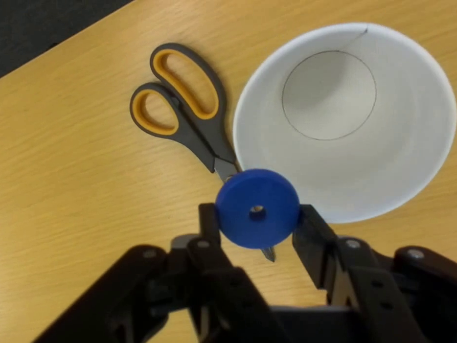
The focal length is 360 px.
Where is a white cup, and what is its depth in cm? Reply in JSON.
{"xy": [345, 115], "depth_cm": 25.0}
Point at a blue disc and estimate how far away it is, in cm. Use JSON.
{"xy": [256, 203], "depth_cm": 15.4}
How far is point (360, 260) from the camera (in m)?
0.116
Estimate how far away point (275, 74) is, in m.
0.181
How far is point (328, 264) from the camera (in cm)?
13.2
